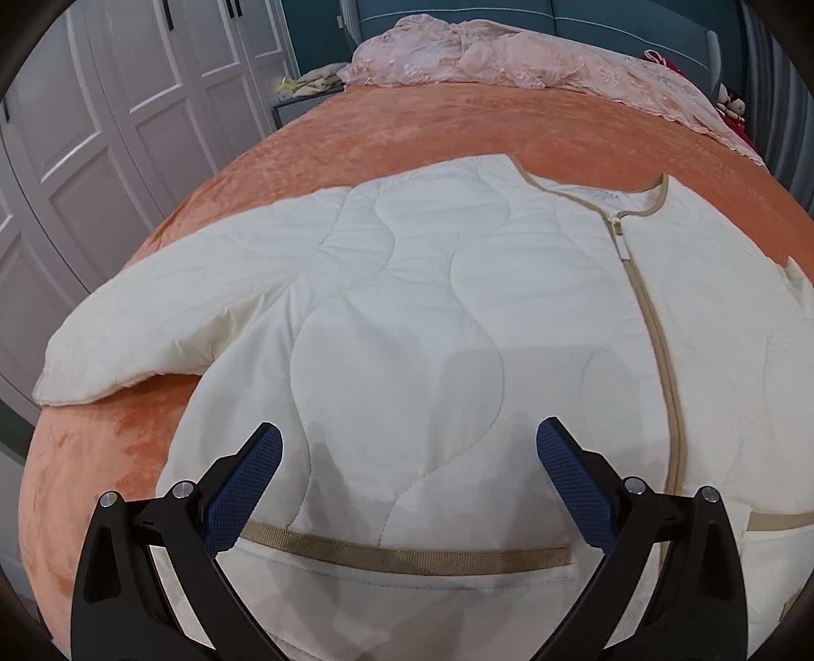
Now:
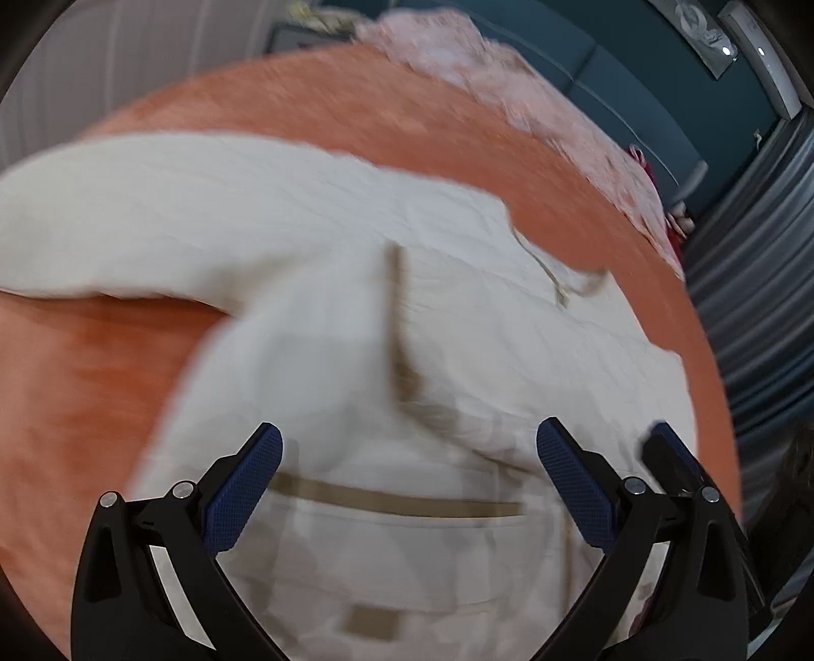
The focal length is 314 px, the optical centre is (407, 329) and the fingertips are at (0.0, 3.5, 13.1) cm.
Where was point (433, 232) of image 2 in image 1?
[409, 220]
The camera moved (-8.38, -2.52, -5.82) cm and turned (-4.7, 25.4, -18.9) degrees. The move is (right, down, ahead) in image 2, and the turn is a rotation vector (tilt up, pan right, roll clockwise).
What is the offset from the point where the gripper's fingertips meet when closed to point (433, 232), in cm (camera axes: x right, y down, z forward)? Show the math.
Match in image 1: (409, 220)
Lens distortion: small
Corrected for the turn = (409, 220) rotated by (4.7, -25.4, 18.9) degrees = (307, 164)
Disparity in x = 307 − 433 = -126 px
Pixels from centre = 307 − 407 = -100 px
Depth = (focal length × move right − pixels from centre × move ahead) ÷ disparity = (314 × (-8.38) − (-100) × (-5.82)) ÷ (-126) = (-2631.32 − 582) ÷ (-126) = -3213.32 ÷ (-126) = 25.5 cm
Right of the camera ≈ 2.2 cm
Down from the camera ≈ -8.2 cm
From the fingertips = (right, down, depth) − fingertips = (2.2, -8.2, 25.5) − (0.0, 3.5, 13.1) = (2.2, -11.7, 12.4) cm
Would closing now pinch that exact spot? no
